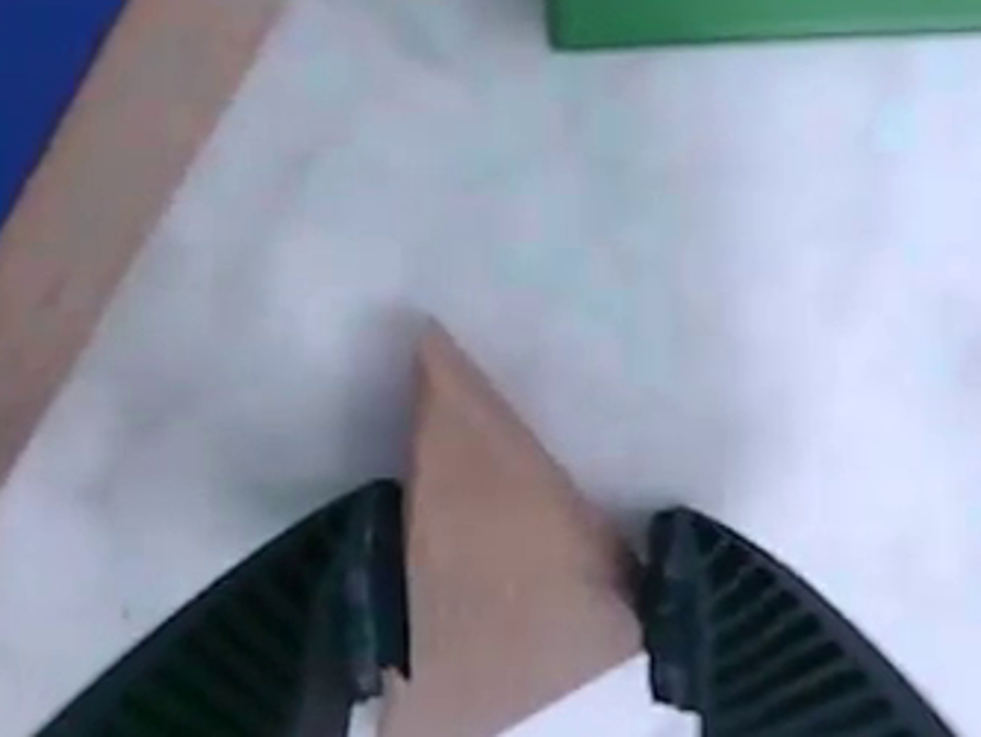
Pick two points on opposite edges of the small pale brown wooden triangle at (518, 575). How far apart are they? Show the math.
Actual size ≈ 1.9 cm
Edges: (406, 564), (629, 587)
Apparent size = √((629 - 406)² + (587 - 564)²) = 224 px
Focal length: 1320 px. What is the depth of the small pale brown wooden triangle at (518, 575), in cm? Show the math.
Distance from the camera = focal length × actual size / apparent size = 1320 × 1.9 / 224 = 11.2 cm
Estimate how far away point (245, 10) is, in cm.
9.4
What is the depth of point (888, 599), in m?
0.122
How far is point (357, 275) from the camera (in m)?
0.110
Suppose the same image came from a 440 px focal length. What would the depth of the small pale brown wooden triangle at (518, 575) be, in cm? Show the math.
Distance from the camera = focal length × actual size / apparent size = 440 × 1.9 / 224 = 3.7 cm
